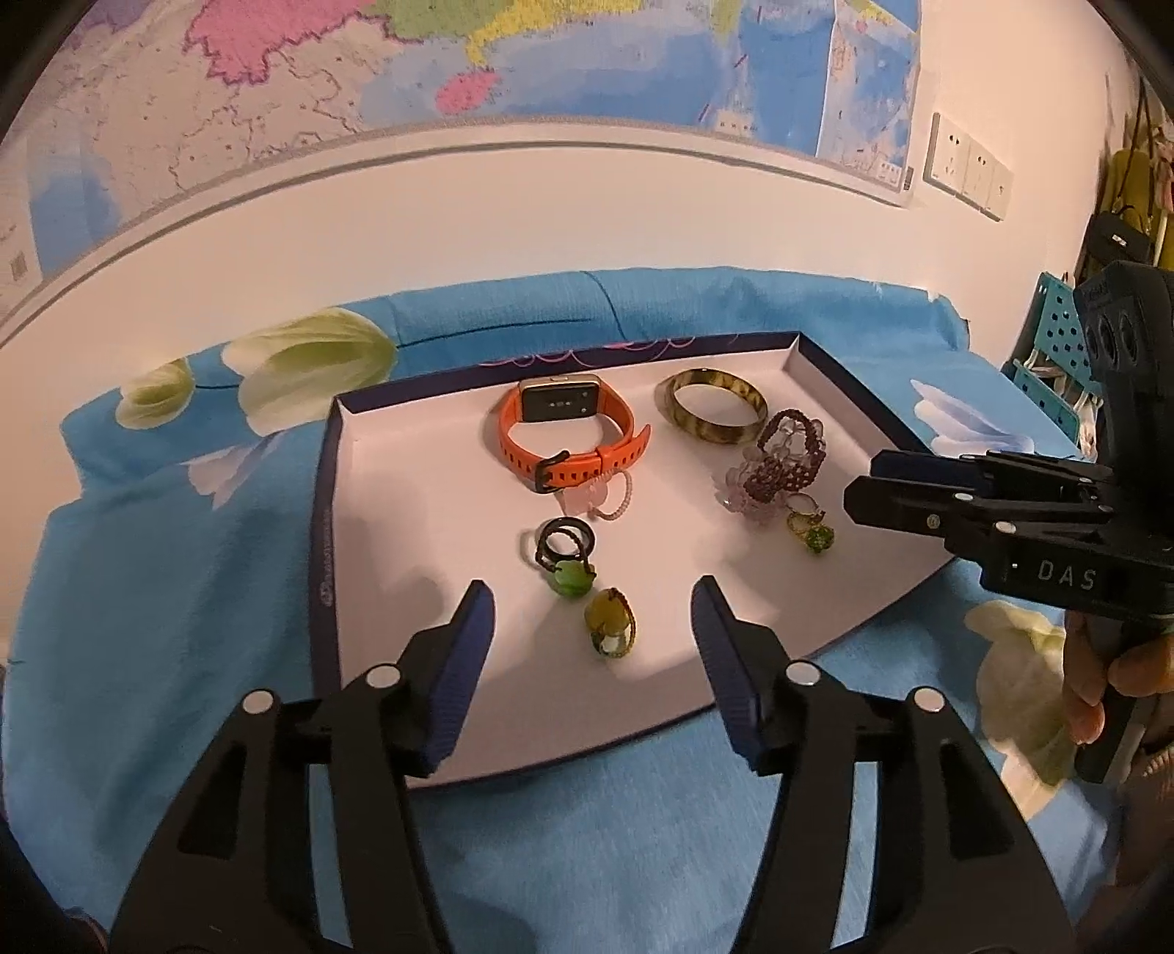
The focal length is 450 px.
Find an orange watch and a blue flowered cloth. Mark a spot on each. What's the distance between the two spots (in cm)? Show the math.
Orange watch: at (569, 395), depth ≈ 22.9 cm
Blue flowered cloth: at (666, 809), depth ≈ 11.3 cm
Difference in the image plane ≈ 15.1 cm
Depth difference = 22.9 − 11.3 = 11.6 cm
Total distance = √(difference in the image plane² + depth difference²) = √(15.1² + 11.6²) = 19.0 cm
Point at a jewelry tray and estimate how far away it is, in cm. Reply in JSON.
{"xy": [422, 511], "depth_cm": 19.0}
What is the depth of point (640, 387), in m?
0.261
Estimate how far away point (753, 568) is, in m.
0.182
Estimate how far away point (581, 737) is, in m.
0.130
